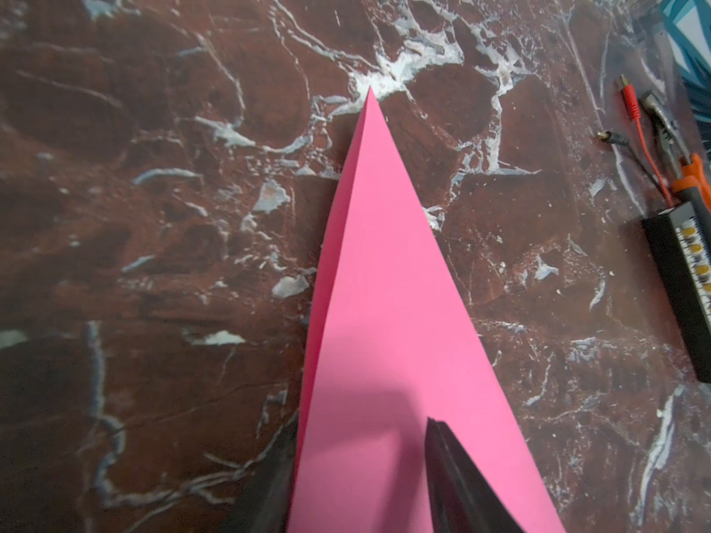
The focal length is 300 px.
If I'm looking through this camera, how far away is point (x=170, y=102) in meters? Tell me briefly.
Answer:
Roughly 0.103 metres from the viewpoint.
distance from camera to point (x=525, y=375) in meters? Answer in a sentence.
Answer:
Its depth is about 0.155 metres.
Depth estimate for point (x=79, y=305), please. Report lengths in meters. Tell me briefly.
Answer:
0.083 metres or so.
